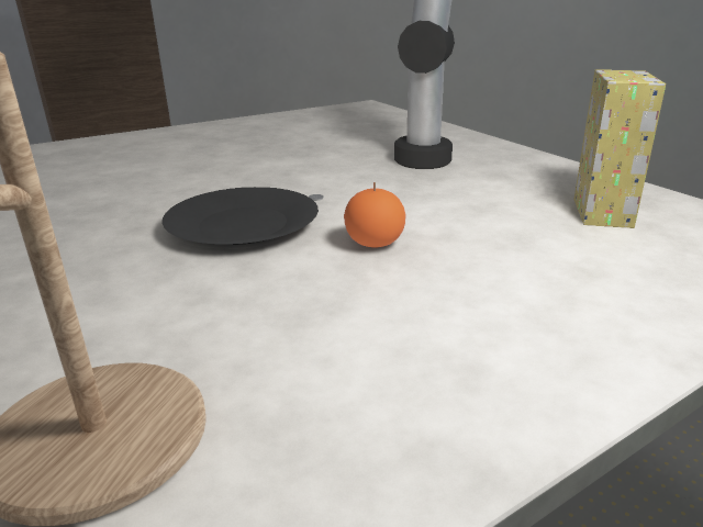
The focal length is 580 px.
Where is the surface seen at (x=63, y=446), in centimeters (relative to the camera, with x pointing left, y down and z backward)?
(18.5, 11.8, -38.3)

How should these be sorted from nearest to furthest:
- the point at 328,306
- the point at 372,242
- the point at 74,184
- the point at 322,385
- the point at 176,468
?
the point at 176,468 → the point at 322,385 → the point at 328,306 → the point at 372,242 → the point at 74,184

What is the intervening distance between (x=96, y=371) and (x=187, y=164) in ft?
1.92

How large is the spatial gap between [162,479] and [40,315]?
27.1cm

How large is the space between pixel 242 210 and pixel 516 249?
360 mm

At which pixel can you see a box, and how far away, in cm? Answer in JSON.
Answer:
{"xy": [617, 146], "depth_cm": 66.8}

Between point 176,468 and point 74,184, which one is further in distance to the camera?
point 74,184

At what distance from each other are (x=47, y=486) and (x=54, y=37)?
222.4 cm

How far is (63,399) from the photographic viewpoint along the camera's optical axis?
0.43 metres

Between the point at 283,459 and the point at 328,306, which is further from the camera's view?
the point at 328,306

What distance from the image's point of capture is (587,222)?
2.350 ft

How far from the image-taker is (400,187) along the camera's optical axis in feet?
2.82

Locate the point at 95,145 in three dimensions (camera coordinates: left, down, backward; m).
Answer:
(0.469, -0.217, -1.088)

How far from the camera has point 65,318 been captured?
35.6 centimetres

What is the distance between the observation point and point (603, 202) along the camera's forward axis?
70.1 centimetres

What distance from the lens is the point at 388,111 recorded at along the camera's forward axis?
4.346ft

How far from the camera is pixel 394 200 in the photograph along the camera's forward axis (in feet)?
2.12

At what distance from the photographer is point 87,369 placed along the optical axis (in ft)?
1.24

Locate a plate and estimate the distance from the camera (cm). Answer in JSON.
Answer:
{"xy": [240, 215], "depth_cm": 75.8}
